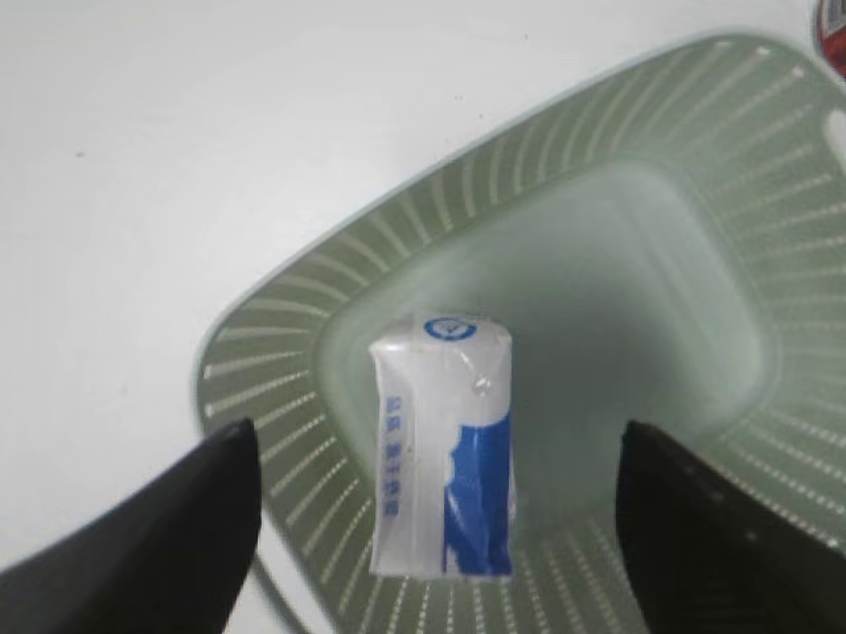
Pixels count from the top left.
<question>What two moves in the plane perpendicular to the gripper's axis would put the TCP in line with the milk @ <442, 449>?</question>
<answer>Right by 0.002m; down by 0.025m</answer>
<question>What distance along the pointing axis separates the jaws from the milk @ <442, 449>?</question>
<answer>0.045m</answer>
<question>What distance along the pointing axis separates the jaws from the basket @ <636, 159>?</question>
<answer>0.168m</answer>
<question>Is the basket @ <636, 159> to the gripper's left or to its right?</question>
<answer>Right</answer>
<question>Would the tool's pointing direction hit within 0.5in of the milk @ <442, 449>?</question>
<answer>No</answer>
